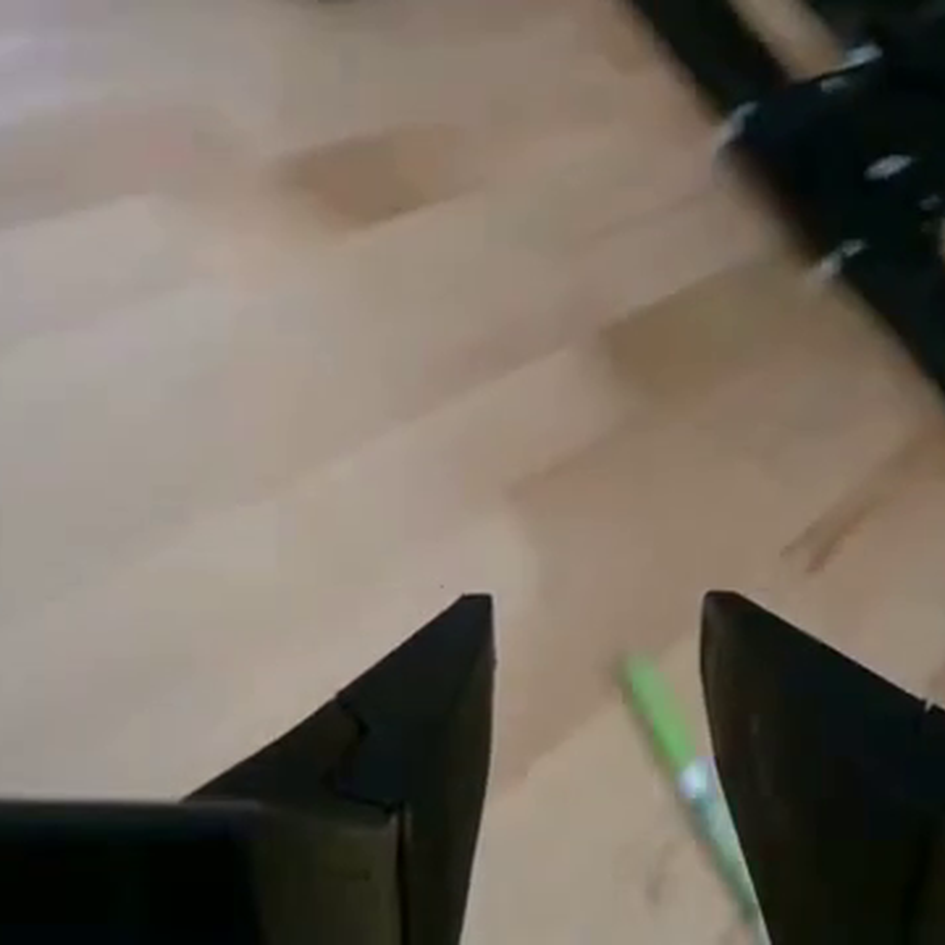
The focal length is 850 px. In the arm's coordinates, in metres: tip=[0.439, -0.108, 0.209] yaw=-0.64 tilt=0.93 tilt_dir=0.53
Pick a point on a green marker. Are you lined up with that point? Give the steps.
Green marker: pixel (652, 699)
Going straight down, the gripper lands at: (229, 805)
Error right in the image ≈ 0.161 m
Error up in the image ≈ 0.047 m
Image right, in the arm's axes = (cos(yaw), sin(yaw)) = (cos(-0.64), sin(-0.64)) = (0.802, -0.597)
Image up, in the arm's axes = (-sin(yaw), cos(yaw)) = (0.597, 0.802)
Move = error right * image right + error up * image up = 0.161 * (0.802, -0.597) + 0.047 * (0.597, 0.802) = (0.157, -0.058) m
Target = tip + move = (0.439, -0.108) + (0.157, -0.058) = (0.596, -0.166) m
Distance to move = sqrt(0.157^2 + (-0.058)^2) = 0.167 m
Lined up (within 0.02 m)? 0.167 >= 0.02, so no
